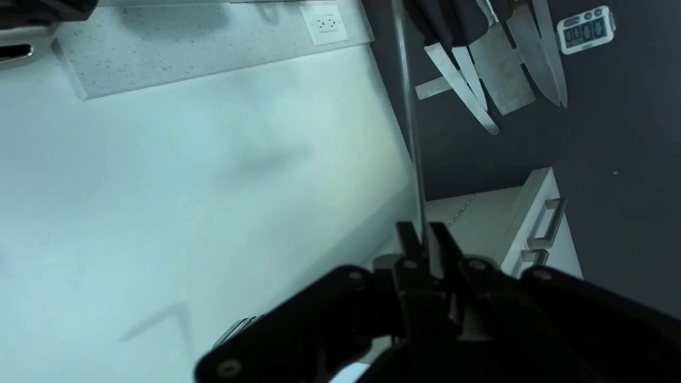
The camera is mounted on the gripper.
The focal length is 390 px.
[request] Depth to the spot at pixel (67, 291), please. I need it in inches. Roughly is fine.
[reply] 16 in
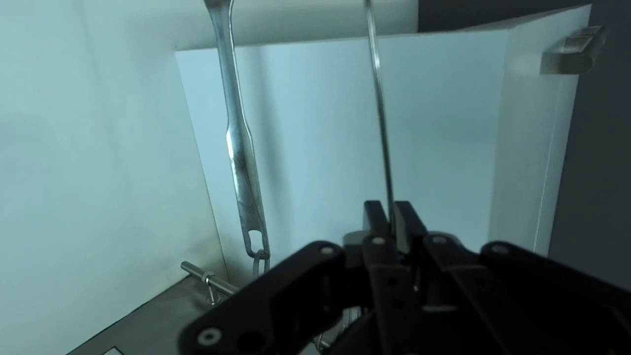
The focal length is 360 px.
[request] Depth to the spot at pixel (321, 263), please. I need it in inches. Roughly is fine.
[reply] 4 in
